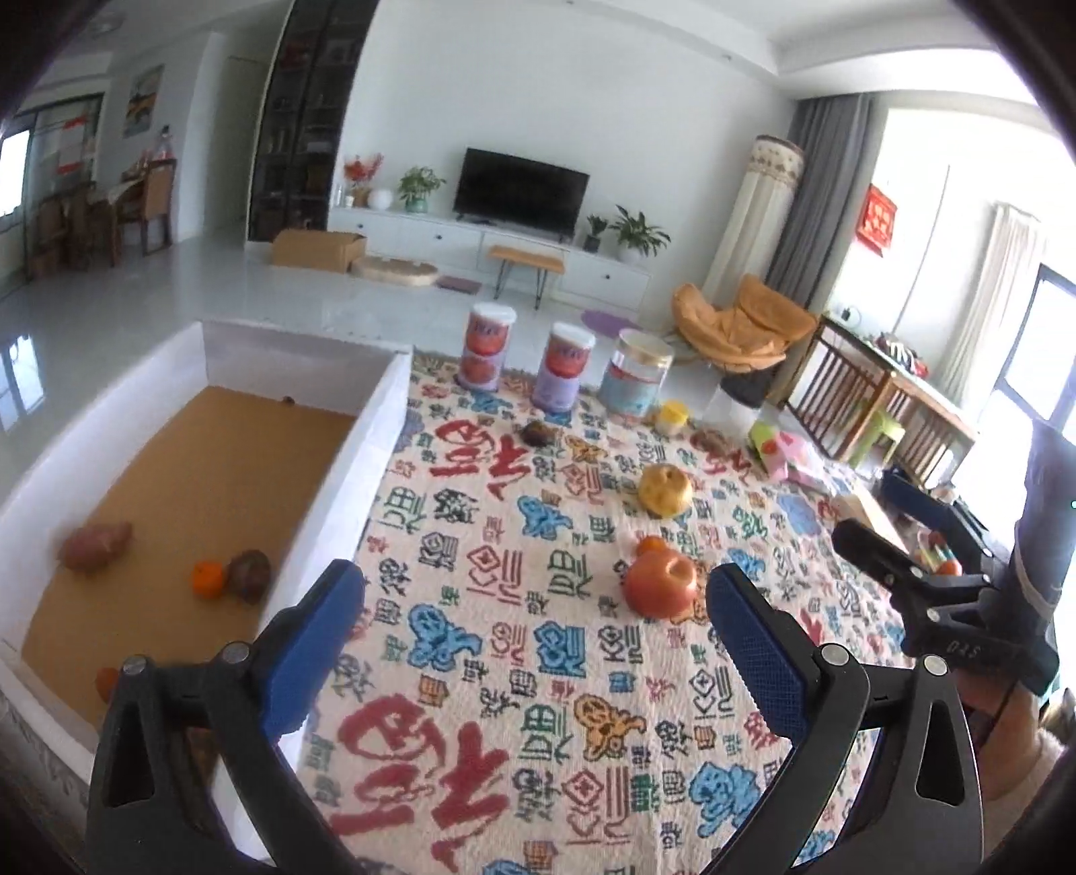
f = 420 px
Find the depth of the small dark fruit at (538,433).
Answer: 522 mm.
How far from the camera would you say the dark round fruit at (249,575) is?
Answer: 254 mm.
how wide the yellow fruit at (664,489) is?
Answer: 68 mm.
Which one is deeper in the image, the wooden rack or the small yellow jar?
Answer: The wooden rack.
